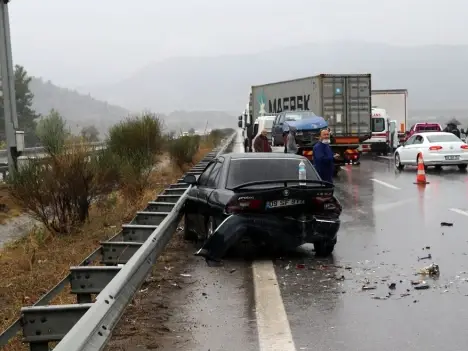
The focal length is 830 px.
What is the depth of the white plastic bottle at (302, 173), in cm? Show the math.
Edges: (302, 161), (302, 185)
Physical size: about 33.2 cm
Size in pixels = 185 - 161 = 24 px
Distance from the camera = focal length * physical size / size in pixels = 830 * 33.2 / 24 = 1148.2 cm
